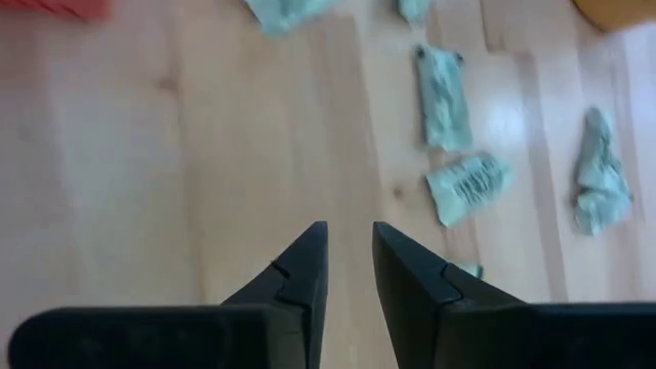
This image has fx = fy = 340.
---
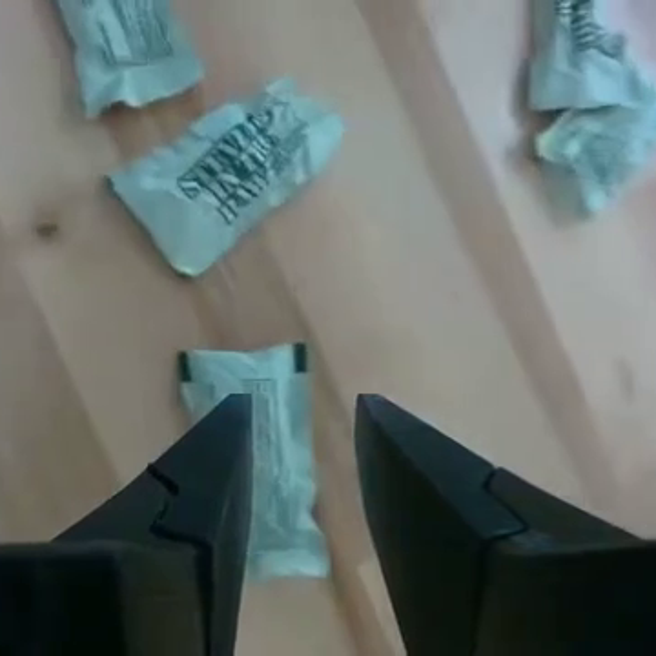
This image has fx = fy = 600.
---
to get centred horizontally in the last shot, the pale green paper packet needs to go right.
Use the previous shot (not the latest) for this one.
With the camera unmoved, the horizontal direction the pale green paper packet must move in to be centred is left.
